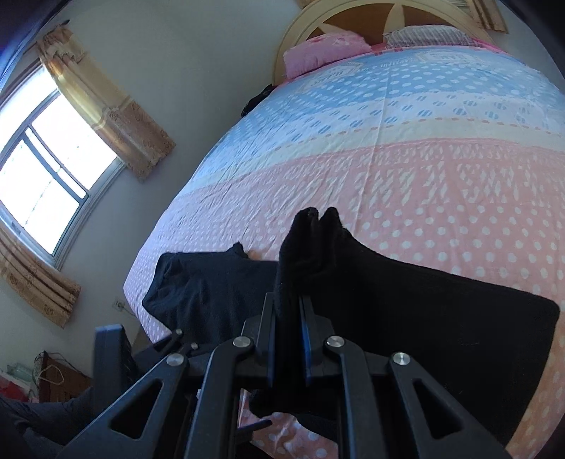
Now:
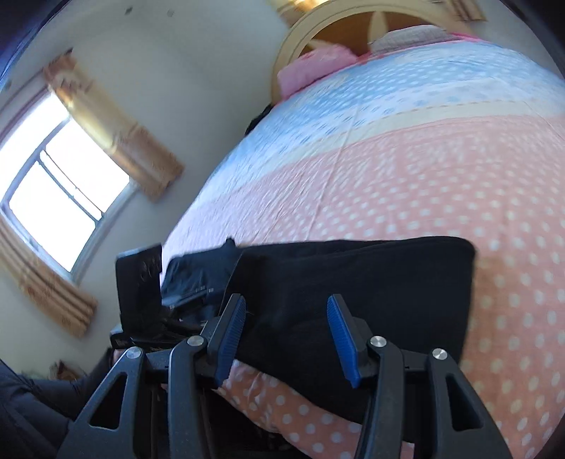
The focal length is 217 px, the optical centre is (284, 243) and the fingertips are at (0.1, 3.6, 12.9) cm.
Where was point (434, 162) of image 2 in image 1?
[490, 193]
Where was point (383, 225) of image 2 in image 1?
[447, 264]
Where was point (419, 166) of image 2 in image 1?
[476, 194]
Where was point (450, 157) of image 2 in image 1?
[506, 190]
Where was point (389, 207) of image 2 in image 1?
[451, 242]
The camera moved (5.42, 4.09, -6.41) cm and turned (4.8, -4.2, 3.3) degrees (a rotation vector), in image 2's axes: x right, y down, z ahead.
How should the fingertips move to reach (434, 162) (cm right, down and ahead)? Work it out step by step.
Same point in image 1: (490, 193)
Lens distortion: too large to triangulate
Depth by eye ≈ 20.4 cm
Right of the camera ≈ 18.2 cm
Down from the camera ≈ -9.8 cm
From the fingertips = (right, down, depth) - fingertips = (18.2, -9.8, 20.4) - (0.1, 3.6, 12.9) = (18.1, -13.4, 7.5) cm
Between the fingers? no
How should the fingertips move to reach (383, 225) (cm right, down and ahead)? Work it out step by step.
Same point in image 1: (447, 264)
Lens distortion: too large to triangulate
Depth by eye ≈ 20.3 cm
Right of the camera ≈ 10.0 cm
Down from the camera ≈ -1.8 cm
From the fingertips = (right, down, depth) - fingertips = (10.0, -1.8, 20.3) - (0.1, 3.6, 12.9) = (9.9, -5.4, 7.4) cm
Between the fingers? no
